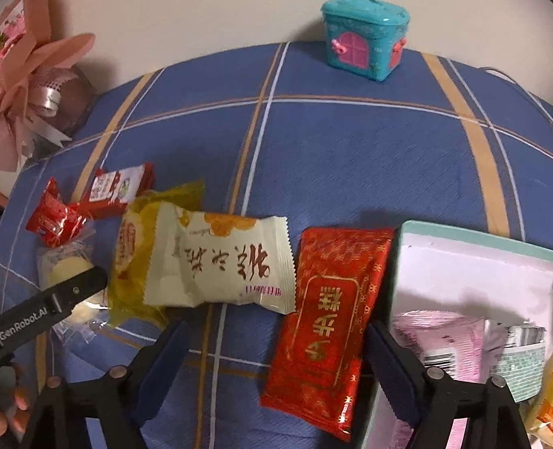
<question>Pixel (382, 128) is how far from the camera?</question>
<answer>193 millimeters</answer>
<question>What depth does the camera see pixel (276, 348) at?</question>
<answer>128 millimeters</answer>
<question>Tell me the distance between the camera and pixel (305, 149).</question>
<answer>194 millimeters</answer>
<question>What is the depth value of pixel (325, 116)?</question>
<answer>208 millimeters</answer>
<question>Tell me the distance between pixel (462, 203) and pixel (179, 303).</question>
<answer>211 millimeters</answer>
<question>Tell me how far it is between pixel (276, 348) and pixel (437, 335).</question>
<answer>88 millimeters</answer>
<question>Going by depth from the camera, is pixel (179, 303) the nearer one relative to pixel (437, 335)? Write 1 for yes and 0 for no.</question>
<answer>0</answer>
